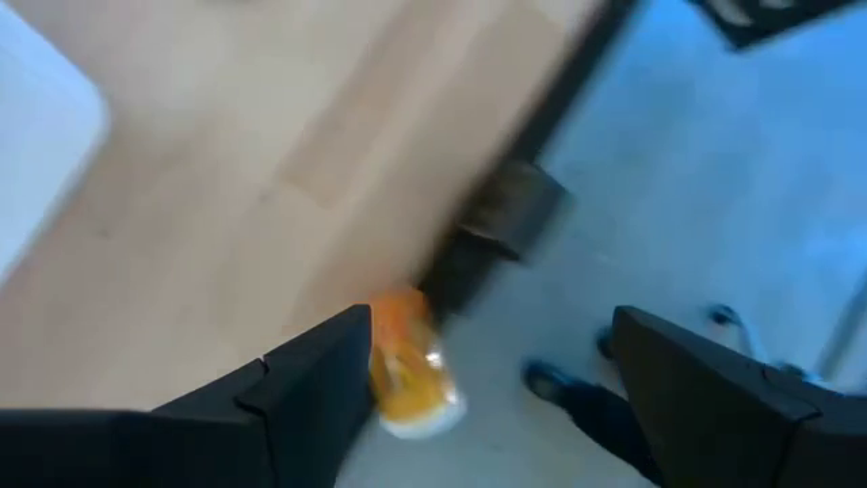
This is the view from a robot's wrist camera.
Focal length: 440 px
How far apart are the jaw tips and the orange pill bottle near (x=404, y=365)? ~143 mm
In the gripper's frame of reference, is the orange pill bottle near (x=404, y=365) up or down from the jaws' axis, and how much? 88 mm down
